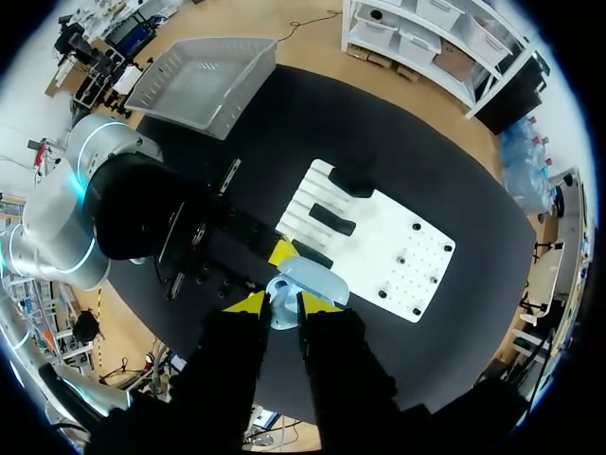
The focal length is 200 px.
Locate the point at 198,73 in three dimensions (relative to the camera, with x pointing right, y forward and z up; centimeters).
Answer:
(-23.9, 37.2, 38.2)

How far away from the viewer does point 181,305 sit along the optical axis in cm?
32.3

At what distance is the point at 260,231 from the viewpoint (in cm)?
13.6

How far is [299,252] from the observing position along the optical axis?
0.277 m

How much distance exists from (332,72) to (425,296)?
146.7cm

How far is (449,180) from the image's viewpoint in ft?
0.921

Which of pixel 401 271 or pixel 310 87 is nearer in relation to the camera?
pixel 401 271

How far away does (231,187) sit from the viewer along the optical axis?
1.077ft

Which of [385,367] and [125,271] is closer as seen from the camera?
[385,367]

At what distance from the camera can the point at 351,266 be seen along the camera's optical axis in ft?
0.946

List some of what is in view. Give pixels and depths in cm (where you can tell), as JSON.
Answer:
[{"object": "box", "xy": [203, 84], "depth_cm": 36.6}, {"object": "small pale earbud", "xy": [280, 312]}]

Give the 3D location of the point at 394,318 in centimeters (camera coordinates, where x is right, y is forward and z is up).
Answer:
(17.5, 27.6, -16.6)

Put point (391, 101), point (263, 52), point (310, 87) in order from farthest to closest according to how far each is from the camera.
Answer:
point (391, 101) → point (310, 87) → point (263, 52)

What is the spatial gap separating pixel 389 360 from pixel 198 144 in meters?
0.553

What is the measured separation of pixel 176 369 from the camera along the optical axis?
0.696 meters

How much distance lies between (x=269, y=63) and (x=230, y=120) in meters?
0.150

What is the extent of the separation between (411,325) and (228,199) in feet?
1.282

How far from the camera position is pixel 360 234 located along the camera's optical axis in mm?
290
